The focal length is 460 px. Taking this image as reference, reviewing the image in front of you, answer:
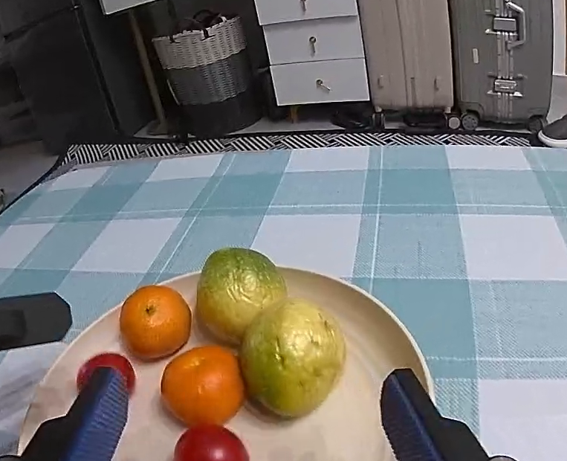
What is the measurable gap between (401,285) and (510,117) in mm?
1735

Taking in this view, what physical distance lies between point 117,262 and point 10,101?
8.739ft

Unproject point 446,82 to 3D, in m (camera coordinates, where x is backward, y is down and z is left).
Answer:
(-1.735, -0.616, -0.676)

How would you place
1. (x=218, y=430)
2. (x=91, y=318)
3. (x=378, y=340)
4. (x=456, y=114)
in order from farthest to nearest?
(x=456, y=114)
(x=91, y=318)
(x=378, y=340)
(x=218, y=430)

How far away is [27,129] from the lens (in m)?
2.50

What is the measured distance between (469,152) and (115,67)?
202.8 cm

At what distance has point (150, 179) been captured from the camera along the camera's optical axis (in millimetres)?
508

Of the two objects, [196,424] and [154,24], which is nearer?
[196,424]

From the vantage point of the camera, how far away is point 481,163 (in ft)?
1.39

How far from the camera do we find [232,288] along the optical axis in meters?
0.25

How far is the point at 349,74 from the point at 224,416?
1817mm

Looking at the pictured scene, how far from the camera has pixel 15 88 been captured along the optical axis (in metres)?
2.30

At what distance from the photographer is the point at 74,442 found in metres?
0.08

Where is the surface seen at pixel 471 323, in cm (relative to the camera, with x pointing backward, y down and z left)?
(-26.4, 5.6, -11.8)

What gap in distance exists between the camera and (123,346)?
0.888 feet

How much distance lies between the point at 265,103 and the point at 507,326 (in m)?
2.02

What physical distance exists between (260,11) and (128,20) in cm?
75.9

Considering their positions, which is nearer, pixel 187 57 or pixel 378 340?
pixel 378 340

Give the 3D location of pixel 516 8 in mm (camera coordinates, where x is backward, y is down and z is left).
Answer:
(-1437, -858, -895)

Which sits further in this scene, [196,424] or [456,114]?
[456,114]

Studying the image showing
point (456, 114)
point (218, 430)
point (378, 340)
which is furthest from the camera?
point (456, 114)

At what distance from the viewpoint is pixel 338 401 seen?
0.747 feet

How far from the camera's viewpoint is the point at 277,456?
211 millimetres
